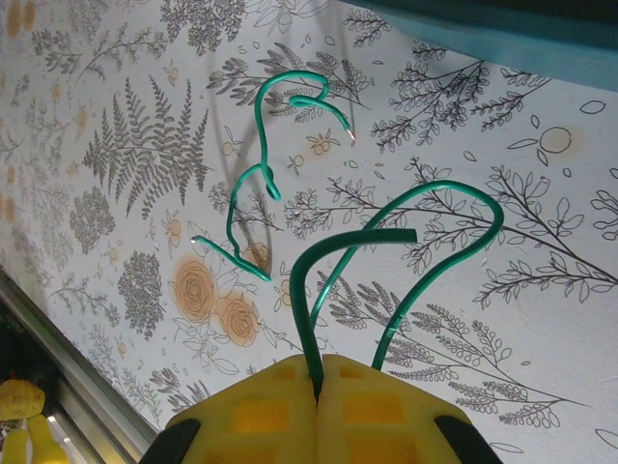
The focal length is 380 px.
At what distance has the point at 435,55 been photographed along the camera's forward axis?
149 mm

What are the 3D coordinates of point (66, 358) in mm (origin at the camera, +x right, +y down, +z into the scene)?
(-226, 116, 343)

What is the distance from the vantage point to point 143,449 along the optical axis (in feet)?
0.899

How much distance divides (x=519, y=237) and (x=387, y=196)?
53mm

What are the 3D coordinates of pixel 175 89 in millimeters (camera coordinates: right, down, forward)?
(-89, -92, 243)

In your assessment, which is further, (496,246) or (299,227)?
(299,227)

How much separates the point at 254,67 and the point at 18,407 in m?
0.348

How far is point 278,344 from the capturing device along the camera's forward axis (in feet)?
0.649

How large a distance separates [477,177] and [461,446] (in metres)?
0.108

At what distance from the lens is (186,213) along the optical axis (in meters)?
0.239

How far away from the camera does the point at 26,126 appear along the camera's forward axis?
381 millimetres

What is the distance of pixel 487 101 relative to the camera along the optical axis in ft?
0.455

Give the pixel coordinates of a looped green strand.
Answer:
(418, 288)

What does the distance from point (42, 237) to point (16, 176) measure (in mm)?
91

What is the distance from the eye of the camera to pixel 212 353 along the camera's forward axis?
227 millimetres

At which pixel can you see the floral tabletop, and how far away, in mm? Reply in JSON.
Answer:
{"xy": [126, 145], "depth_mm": 276}

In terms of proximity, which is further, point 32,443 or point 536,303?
point 32,443

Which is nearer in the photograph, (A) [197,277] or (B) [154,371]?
(A) [197,277]

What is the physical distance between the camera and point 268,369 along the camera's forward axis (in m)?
0.082
